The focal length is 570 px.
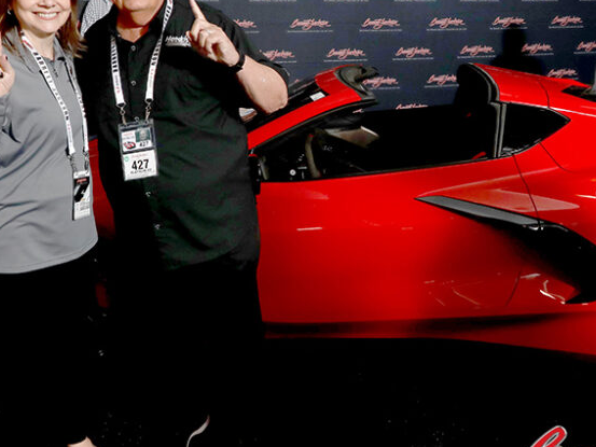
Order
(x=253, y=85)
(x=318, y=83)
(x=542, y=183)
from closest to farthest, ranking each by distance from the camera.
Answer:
(x=253, y=85) < (x=542, y=183) < (x=318, y=83)

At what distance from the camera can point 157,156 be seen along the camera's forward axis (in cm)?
150

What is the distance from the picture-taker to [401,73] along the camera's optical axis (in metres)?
5.54

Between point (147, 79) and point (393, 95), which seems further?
point (393, 95)

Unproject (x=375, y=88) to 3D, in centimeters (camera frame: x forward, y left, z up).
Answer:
(557, -78, 133)

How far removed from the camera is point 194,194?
153cm

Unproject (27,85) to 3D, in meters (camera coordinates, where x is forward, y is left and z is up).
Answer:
(1.50, 0.66, 0.34)

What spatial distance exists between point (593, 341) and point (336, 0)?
419 centimetres

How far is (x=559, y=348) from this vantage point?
2.03 m

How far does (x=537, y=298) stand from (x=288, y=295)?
2.95ft

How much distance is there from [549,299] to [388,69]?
3.98 metres

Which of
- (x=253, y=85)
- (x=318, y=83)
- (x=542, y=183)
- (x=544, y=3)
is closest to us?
(x=253, y=85)

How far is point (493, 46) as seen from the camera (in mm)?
5597

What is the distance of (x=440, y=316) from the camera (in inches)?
82.3

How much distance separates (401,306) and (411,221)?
339 mm

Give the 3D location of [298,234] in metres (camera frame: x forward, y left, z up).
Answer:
(2.05, -0.01, -0.04)

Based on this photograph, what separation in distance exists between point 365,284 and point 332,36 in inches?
151

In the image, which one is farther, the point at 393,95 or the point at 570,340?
the point at 393,95

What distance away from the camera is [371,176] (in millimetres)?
2025

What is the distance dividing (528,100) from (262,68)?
1.09 m

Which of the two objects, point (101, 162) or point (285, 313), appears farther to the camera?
point (285, 313)

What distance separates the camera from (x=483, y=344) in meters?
2.47

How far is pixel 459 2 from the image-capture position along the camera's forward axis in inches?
213
